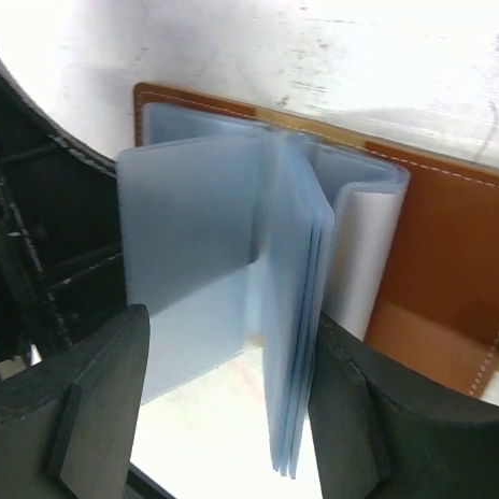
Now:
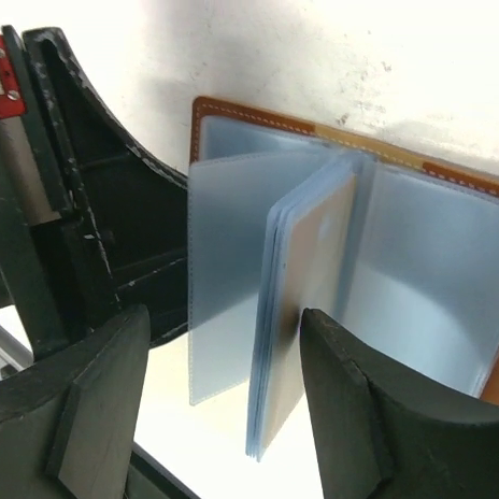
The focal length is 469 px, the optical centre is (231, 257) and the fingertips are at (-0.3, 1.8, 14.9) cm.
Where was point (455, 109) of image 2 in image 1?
[392, 85]
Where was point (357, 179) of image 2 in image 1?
[300, 161]
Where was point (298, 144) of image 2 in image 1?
[239, 129]
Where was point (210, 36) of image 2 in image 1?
[147, 19]
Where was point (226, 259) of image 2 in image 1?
[167, 251]
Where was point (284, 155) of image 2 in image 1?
[221, 140]
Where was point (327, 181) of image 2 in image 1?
[270, 165]
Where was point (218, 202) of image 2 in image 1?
[153, 192]
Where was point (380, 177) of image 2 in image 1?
[321, 159]
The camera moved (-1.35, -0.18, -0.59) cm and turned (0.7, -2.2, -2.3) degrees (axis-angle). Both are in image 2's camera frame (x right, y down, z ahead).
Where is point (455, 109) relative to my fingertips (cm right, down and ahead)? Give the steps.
In image 1: (392, 85)
Lens distortion: small
Corrected for the turn = (392, 85) rotated by (-0.7, 2.2, 2.3) degrees = (418, 96)
Disparity in x = 418 - 455 = -37 px
Pixels from centre = 418 - 231 = 187 px
Depth = (focal length * move right - pixels from centre * move ahead) / disparity = (469 * (-1.35) - 187 * (-0.59)) / (-37) = (-633.15 - (-110.33)) / (-37) = -522.82 / (-37) = 14.1 cm
Right of the camera = (x - centre x) * depth / focal length = (455 - 231) * 14.1 / 469 = 6.7 cm
Down from the camera = (y - centre y) * depth / focal length = (109 - 257) * 14.1 / 469 = -4.4 cm
Offset = (right, down, depth) - fingertips = (6.7, -4.4, 14.1) - (-0.3, 1.8, 14.9) = (7.0, -6.2, -0.8) cm
Between the fingers? no
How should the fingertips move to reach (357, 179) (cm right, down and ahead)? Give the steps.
In image 1: (300, 161)
Lens distortion: small
Corrected for the turn = (300, 161) rotated by (-0.7, 2.2, 2.3) degrees = (322, 170)
Disparity in x = 322 - 357 = -35 px
Pixels from centre = 322 - 231 = 91 px
Depth = (focal length * move right - pixels from centre * move ahead) / disparity = (469 * (-1.35) - 91 * (-0.59)) / (-35) = (-633.15 - (-53.69)) / (-35) = -579.46 / (-35) = 16.6 cm
Right of the camera = (x - centre x) * depth / focal length = (357 - 231) * 16.6 / 469 = 4.5 cm
Down from the camera = (y - centre y) * depth / focal length = (179 - 257) * 16.6 / 469 = -2.8 cm
Offset = (right, down, depth) - fingertips = (4.5, -2.8, 16.6) - (-0.3, 1.8, 14.9) = (4.8, -4.6, 1.7) cm
Between the fingers? no
